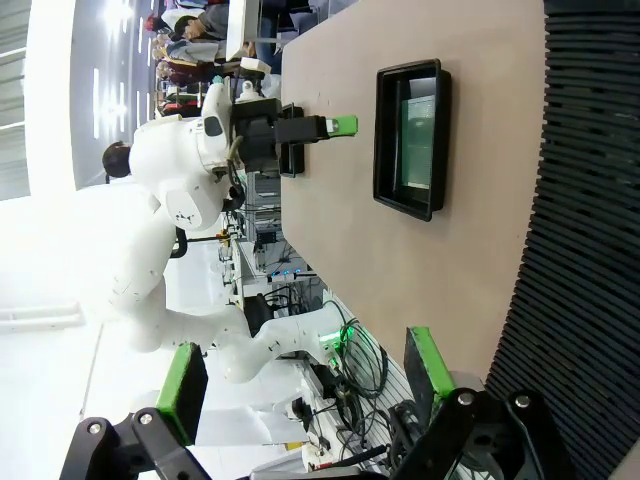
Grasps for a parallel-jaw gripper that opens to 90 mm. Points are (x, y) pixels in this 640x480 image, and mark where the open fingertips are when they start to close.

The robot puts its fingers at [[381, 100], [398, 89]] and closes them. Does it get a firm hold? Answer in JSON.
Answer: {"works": false, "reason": "off_balance"}

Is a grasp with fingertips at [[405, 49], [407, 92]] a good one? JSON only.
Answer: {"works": true}

